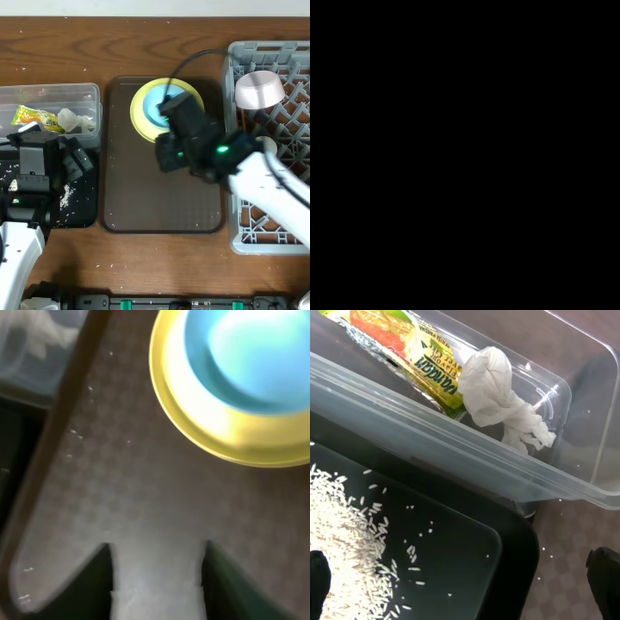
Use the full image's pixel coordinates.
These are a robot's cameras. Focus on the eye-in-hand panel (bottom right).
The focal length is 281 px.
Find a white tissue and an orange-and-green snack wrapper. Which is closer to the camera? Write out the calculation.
White tissue: pixel (502, 392), depth ≈ 19.7 cm
Orange-and-green snack wrapper: pixel (411, 353), depth ≈ 23.0 cm
Depths: 19.7 < 23.0
Answer: white tissue
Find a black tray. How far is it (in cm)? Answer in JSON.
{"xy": [463, 559], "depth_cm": 21.1}
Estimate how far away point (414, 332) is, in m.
0.226
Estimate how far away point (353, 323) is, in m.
0.212
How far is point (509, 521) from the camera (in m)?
0.203
